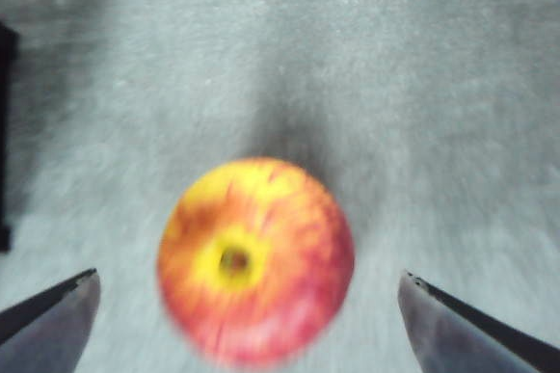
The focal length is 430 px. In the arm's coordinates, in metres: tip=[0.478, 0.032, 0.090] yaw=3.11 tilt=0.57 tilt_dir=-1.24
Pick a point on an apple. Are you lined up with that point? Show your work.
Apple: at (256, 258)
Spot straight below the gripper: (263, 280)
Gap right in the picture: about -0.002 m
Gap up in the picture: about 0.006 m
Picture right, in the arm's axes = (cos(yaw), sin(yaw)) = (cos(3.11), sin(3.11)) = (-1.000, 0.032)
Picture up, in the arm's axes = (-sin(yaw), cos(yaw)) = (-0.032, -1.000)
Move = gap right * picture right + gap up * picture up = -0.002 * (-1.000, 0.032) + 0.006 * (-0.032, -1.000) = (0.002, -0.006) m
Target = tip + move = (0.478, 0.032) + (0.002, -0.006) = (0.480, 0.026) m
Distance to move = sqrt(0.002^2 + (-0.006)^2) = 0.006 m
Lined up (within 0.02 m)? 0.006 < 0.02, so yes
